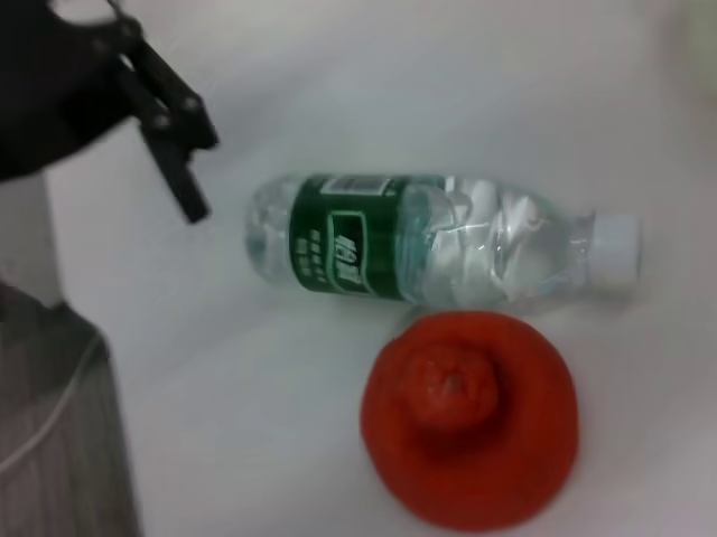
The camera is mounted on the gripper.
range to the surface at <622, 31>	0.355 m
direct distance the surface at <601, 25>–the surface at <391, 267>	0.187 m
distance camera to the surface at <391, 267>	0.288 m
